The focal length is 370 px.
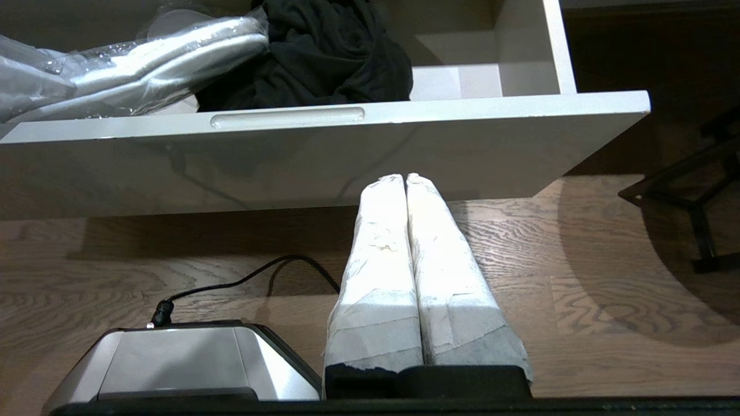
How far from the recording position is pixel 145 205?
48.5cm

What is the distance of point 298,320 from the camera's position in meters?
0.828

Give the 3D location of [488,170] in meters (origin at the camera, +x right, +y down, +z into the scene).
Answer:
(0.128, -0.044, 0.405)

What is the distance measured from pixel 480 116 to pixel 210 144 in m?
0.221

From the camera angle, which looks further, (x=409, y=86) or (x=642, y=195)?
(x=642, y=195)

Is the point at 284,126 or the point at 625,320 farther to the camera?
the point at 625,320

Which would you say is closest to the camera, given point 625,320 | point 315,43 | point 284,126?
point 284,126

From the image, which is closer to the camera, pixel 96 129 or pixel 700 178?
pixel 96 129

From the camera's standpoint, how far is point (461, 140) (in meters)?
0.325

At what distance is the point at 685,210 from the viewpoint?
85.3 centimetres

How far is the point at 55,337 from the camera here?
33.08 inches

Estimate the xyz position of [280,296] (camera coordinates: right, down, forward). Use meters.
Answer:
(-0.206, 0.192, 0.843)

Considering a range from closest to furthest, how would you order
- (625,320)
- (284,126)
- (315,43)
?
1. (284,126)
2. (315,43)
3. (625,320)

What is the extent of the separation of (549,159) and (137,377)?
65.6 cm

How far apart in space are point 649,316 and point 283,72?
0.905 m

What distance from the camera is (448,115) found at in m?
0.286

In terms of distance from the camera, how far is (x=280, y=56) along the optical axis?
0.405m

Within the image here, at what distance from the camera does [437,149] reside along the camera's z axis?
1.126 ft

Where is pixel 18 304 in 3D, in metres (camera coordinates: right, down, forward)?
(-0.828, 0.219, 0.862)

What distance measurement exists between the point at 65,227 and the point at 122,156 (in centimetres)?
79.6

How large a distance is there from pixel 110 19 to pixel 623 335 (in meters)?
1.132

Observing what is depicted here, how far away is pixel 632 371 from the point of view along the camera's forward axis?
0.791 metres

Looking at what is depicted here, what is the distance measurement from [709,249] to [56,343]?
4.847 ft
